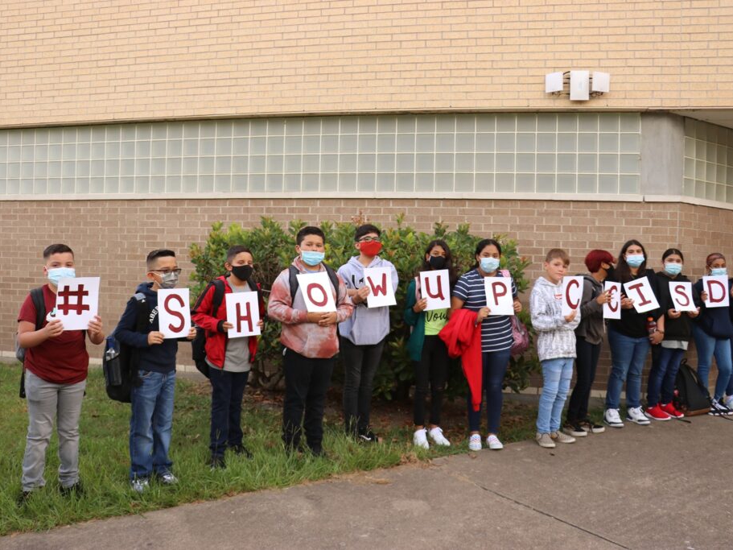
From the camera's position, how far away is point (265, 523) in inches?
167

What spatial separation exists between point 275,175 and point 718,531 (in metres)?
6.88

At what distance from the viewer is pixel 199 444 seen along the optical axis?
234 inches

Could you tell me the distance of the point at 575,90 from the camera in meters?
8.19

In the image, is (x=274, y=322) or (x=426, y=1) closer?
(x=274, y=322)

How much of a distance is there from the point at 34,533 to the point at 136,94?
7.15 metres

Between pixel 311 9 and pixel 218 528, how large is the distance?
7.08 meters

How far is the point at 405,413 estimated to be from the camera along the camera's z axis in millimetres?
7243

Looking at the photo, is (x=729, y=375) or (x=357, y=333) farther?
(x=729, y=375)

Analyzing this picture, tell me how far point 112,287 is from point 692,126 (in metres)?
8.39

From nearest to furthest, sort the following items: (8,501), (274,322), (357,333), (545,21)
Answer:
(8,501) < (357,333) < (274,322) < (545,21)

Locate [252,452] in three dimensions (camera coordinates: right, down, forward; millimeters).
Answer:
(-939, 1461, 5461)

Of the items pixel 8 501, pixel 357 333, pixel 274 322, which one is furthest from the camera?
pixel 274 322

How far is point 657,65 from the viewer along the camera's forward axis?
8.19 meters

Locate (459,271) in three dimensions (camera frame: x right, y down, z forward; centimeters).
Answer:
(96, -3, 681)

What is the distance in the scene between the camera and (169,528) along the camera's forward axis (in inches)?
163

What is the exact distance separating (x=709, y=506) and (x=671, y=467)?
864 mm

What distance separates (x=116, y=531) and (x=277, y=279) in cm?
216

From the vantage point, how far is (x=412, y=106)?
343 inches

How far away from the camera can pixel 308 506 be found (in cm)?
453

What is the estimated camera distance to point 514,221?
8.53 m

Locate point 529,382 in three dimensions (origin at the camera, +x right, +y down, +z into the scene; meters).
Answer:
(2.02, 1.33, 8.17)

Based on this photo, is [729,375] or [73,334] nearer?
[73,334]
